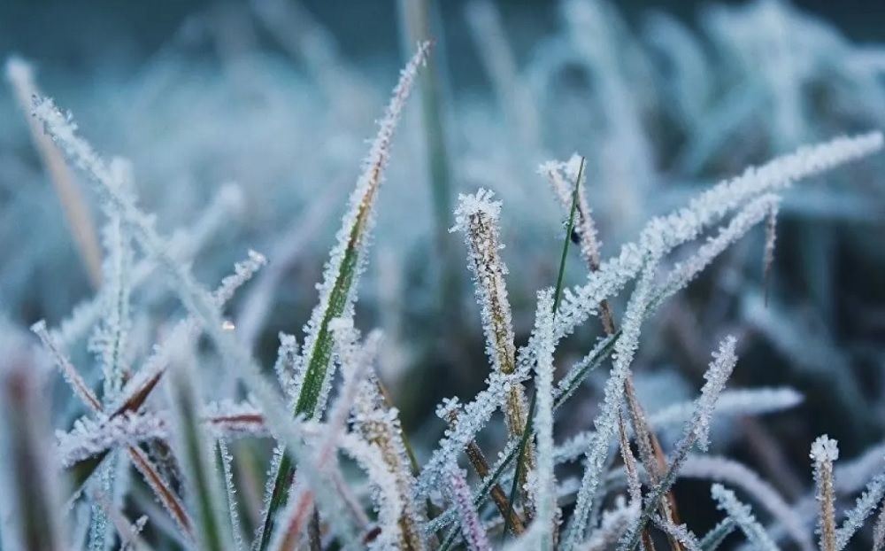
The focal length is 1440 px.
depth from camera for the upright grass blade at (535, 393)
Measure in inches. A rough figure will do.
7

